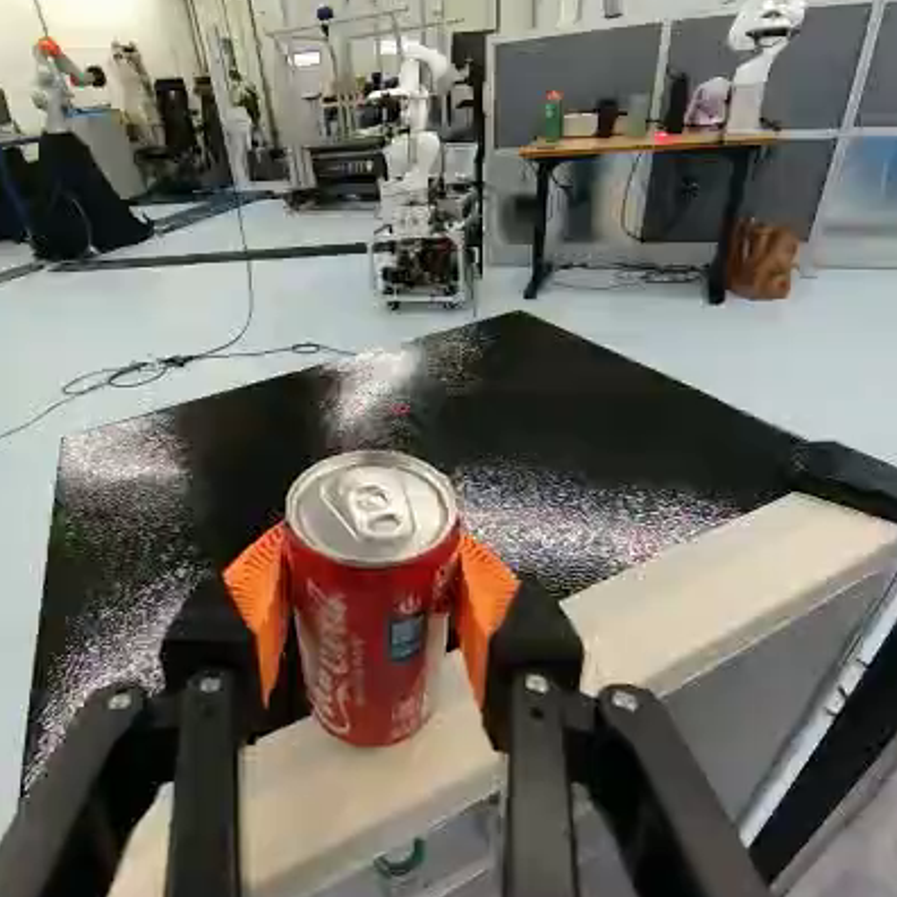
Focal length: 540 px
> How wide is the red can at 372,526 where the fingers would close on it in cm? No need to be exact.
5 centimetres
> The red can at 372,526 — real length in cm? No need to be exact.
11 centimetres
